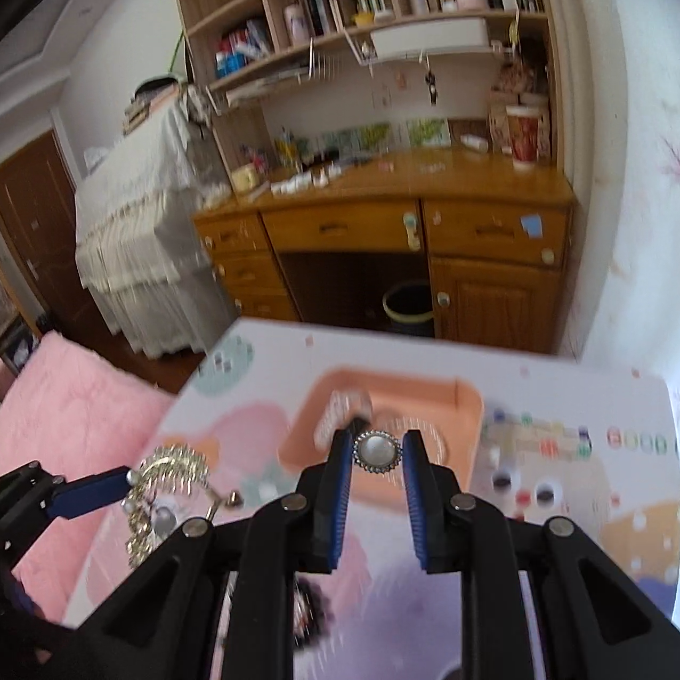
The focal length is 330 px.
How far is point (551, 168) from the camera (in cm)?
68.8
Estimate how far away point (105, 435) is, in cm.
57.4
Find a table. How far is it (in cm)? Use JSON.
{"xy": [581, 489], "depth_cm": 24.6}
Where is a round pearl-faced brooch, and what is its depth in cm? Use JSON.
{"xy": [377, 453], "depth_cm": 12.6}
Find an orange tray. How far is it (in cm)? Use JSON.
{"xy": [461, 403], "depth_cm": 32.9}
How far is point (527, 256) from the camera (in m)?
0.672
